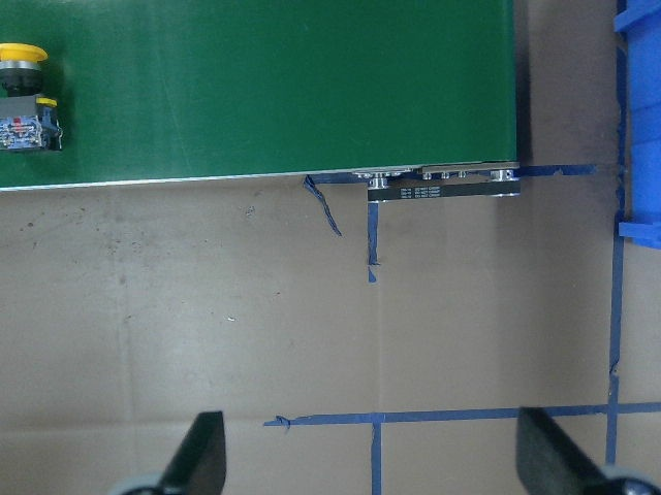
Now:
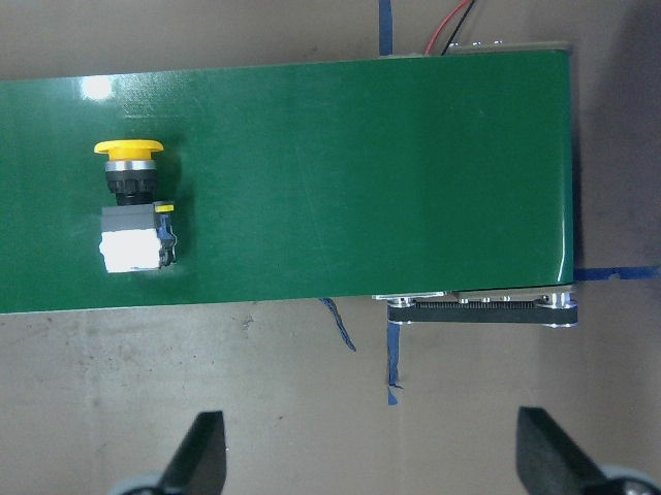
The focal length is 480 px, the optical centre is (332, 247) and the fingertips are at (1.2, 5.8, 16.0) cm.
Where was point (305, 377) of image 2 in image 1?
[298, 258]
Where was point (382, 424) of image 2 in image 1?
[364, 299]
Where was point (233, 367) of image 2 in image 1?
[238, 250]
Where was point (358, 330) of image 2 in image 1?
[343, 218]
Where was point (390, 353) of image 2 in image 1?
[370, 237]
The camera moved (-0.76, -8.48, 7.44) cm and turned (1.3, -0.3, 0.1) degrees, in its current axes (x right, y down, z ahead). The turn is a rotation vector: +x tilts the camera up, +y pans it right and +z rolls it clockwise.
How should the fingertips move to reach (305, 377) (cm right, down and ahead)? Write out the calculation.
Same point in image 1: (298, 258)
Lens distortion: small
Corrected for the turn = (298, 258) rotated by (-1.3, 0.3, -0.1) degrees = (301, 269)
Parallax in y = 269 − 377 = -108 px
Pixels from centre = 269 − 247 = 22 px
Depth = (focal length × move down − pixels from centre × move ahead) / parallax = (480 × (-8.48) − 22 × 7.44) / (-108) = (-4070.4 − 163.68) / (-108) = -4234.08 / (-108) = 39.2 cm
Right of the camera = (x − centre x) × depth / focal length = (305 − 332) × 39.2 / 480 = -2.2 cm
Down from the camera = (y − centre y) × depth / focal length = (377 − 247) × 39.2 / 480 = 10.6 cm
From the fingertips = (right, down, depth) − fingertips = (-2.2, 10.6, 39.2) − (1.2, 5.8, 16.0) = (-3.4, 4.8, 23.2) cm
Between the fingers? no
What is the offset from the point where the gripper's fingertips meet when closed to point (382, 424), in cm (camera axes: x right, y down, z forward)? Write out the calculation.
Same point in image 1: (364, 299)
Lens distortion: small
Corrected for the turn = (364, 299) rotated by (-1.3, 0.3, -0.1) degrees = (367, 310)
Parallax in y = 310 − 424 = -114 px
Pixels from centre = 310 − 247 = 63 px
Depth = (focal length × move down − pixels from centre × move ahead) / parallax = (480 × (-8.48) − 63 × 7.44) / (-114) = (-4070.4 − 468.72) / (-114) = -4539.12 / (-114) = 39.8 cm
Right of the camera = (x − centre x) × depth / focal length = (382 − 332) × 39.8 / 480 = 4.1 cm
Down from the camera = (y − centre y) × depth / focal length = (424 − 247) × 39.8 / 480 = 14.7 cm
From the fingertips = (right, down, depth) − fingertips = (4.1, 14.7, 39.8) − (1.2, 5.8, 16.0) = (2.9, 8.9, 23.8) cm
Between the fingers? no
